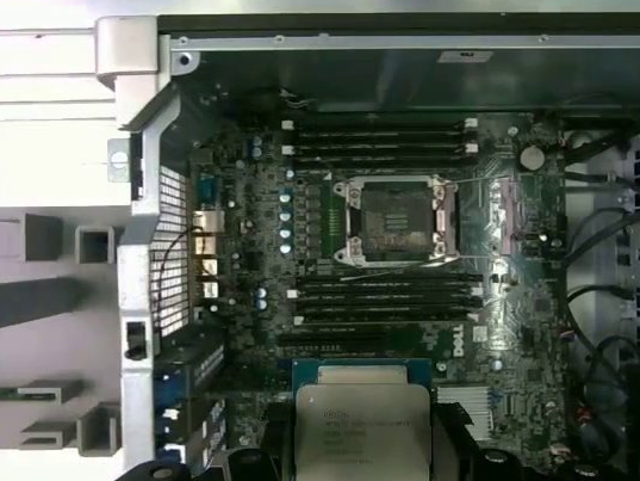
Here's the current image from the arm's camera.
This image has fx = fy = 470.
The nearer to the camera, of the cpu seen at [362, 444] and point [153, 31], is the cpu seen at [362, 444].
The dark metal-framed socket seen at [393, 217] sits 39.0 centimetres from the camera.
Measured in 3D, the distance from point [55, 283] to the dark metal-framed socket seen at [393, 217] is 28.1 centimetres.
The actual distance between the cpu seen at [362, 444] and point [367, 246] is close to 25.4 centimetres.
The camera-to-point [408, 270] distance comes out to 39.1 centimetres.
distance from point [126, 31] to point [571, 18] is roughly 23.2 centimetres
